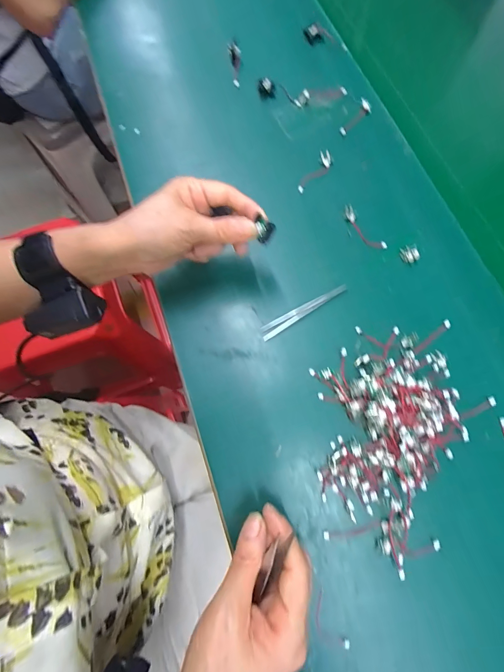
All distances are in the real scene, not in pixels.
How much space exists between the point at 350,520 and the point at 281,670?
0.115 metres

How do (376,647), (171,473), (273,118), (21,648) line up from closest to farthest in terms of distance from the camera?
(21,648) → (376,647) → (273,118) → (171,473)

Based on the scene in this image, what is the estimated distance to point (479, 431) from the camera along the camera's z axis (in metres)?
0.308

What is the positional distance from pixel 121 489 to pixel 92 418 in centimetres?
9.6

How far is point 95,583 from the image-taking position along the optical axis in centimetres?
22.6

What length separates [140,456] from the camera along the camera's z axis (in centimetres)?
41.1

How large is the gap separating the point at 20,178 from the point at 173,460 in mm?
1790

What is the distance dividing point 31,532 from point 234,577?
133 millimetres

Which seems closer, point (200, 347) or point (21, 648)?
point (21, 648)

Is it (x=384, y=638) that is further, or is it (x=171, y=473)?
(x=171, y=473)

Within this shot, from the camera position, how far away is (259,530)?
251 millimetres

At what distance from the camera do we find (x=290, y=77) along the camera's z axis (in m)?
0.543

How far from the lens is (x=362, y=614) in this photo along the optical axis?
0.279 m

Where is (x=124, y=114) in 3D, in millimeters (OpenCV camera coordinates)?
(-230, -401, 589)

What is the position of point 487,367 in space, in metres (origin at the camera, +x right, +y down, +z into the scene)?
(0.235, 0.030, 0.322)

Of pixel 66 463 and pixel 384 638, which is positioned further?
pixel 66 463

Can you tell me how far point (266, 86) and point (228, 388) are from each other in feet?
1.309

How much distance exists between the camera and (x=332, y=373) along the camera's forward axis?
31.8cm

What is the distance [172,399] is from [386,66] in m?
1.730

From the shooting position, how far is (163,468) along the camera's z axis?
1.585 ft

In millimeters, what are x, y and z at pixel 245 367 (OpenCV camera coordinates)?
(-7, 31, 339)

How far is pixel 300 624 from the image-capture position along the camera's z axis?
0.713 feet

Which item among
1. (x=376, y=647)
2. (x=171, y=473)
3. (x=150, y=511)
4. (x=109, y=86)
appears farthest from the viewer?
(x=109, y=86)
